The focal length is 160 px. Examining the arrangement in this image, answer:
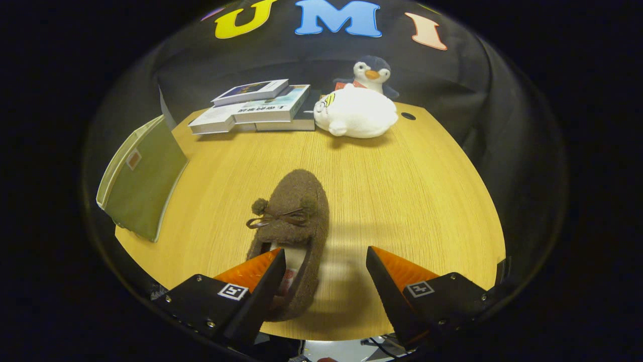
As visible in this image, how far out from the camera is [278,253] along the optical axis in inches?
5.24

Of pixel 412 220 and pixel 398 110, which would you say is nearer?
pixel 412 220

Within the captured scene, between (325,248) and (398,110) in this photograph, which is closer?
(325,248)

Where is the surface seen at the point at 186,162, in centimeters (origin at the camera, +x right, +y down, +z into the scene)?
(-38.2, -7.8, 32.6)

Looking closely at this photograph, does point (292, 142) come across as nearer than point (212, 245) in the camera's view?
No

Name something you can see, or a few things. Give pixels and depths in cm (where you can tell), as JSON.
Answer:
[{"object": "green fabric storage box", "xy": [142, 183]}, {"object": "white plush toy", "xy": [356, 115], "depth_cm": 30.9}, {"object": "penguin plush", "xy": [372, 74], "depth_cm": 31.5}, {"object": "wooden table", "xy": [402, 191], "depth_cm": 27.5}]

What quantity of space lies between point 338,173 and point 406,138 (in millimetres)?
231

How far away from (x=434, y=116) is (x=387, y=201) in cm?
63.2

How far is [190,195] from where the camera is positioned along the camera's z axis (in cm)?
27.3

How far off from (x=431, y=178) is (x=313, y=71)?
0.649 metres

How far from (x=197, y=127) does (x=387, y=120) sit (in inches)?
19.40

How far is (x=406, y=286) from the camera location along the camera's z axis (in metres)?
0.069

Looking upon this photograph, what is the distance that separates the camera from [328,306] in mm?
163

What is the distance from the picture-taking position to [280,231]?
0.574ft

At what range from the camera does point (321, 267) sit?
7.91 inches

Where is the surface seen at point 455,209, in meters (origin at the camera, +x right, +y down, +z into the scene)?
(0.253, 0.049, 0.246)

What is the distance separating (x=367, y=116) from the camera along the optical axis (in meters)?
0.307

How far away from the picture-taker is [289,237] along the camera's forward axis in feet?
0.563
